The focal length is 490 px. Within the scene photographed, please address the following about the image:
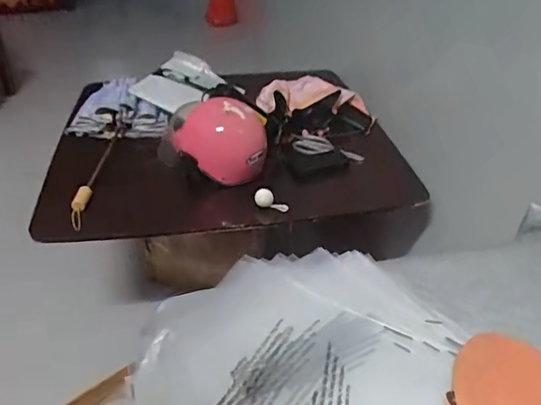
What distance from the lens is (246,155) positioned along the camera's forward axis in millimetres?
1228

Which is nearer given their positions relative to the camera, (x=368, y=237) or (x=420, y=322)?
(x=420, y=322)

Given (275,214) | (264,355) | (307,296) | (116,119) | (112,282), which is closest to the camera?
(264,355)

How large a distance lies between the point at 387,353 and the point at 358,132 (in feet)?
4.355

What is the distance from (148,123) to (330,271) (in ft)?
4.083

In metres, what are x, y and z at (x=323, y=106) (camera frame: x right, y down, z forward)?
(0.175, -0.316, 1.616)

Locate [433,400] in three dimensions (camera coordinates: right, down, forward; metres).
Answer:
(0.122, 0.149, 0.368)

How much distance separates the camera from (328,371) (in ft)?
1.268

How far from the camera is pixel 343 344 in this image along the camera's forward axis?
0.410m

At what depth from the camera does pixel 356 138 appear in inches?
61.66

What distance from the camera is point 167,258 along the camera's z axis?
149.1 cm

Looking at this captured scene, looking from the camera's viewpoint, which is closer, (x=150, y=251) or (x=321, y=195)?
(x=321, y=195)

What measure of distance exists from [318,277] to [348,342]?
75 millimetres

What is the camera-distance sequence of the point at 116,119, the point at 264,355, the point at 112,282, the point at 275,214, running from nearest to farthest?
1. the point at 264,355
2. the point at 275,214
3. the point at 112,282
4. the point at 116,119

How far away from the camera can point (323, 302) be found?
44.6 centimetres

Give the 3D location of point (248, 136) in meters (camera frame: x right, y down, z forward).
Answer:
(-0.053, -0.157, 1.171)

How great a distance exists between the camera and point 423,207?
4.178 ft

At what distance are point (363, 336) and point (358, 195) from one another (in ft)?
2.669

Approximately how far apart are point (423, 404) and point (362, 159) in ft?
3.867

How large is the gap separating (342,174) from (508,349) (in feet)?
3.035

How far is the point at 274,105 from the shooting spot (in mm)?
1551

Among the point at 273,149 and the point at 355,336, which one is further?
the point at 273,149

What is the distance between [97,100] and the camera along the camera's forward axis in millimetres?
1736
